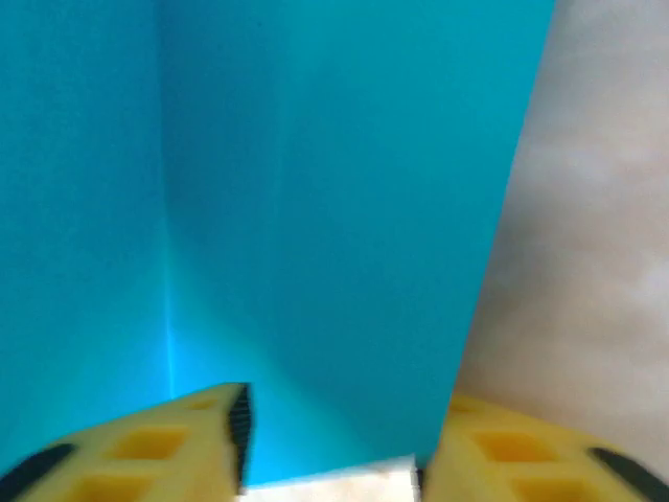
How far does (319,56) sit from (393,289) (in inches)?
1.72

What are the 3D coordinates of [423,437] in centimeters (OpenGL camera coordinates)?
(1.7, -3.2, -7.3)

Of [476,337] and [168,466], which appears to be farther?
[476,337]

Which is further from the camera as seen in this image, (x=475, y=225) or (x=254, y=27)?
(x=254, y=27)

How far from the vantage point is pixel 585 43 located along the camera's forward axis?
0.063 meters

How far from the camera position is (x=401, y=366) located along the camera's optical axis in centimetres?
7.1

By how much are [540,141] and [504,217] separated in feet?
0.047

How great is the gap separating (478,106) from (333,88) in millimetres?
27

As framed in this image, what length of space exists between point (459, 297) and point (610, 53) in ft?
0.144

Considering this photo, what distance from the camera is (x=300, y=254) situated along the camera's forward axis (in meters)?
0.085

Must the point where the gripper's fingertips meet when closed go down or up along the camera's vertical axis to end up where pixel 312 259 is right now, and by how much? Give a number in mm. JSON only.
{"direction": "up", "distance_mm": 33}

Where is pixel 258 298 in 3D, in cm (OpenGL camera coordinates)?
(-1.6, -1.0, -9.7)

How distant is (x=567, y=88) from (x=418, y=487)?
8.0 cm

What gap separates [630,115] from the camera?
6.3cm

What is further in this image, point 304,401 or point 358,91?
point 304,401

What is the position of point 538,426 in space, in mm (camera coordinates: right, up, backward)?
(37, -30, -71)

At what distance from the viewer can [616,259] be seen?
6.9cm

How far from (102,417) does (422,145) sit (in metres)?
0.102

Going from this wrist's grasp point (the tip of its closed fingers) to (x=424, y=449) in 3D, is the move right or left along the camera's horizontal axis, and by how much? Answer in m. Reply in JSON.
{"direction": "right", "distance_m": 0.017}

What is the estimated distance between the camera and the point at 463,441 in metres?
0.066

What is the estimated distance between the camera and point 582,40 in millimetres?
63

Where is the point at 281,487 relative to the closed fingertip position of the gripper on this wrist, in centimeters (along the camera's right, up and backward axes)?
(-1.6, -4.1, -3.7)

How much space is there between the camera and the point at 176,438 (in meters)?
0.072

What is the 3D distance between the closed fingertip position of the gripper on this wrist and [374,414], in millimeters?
19

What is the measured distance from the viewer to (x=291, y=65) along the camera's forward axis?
0.079 meters
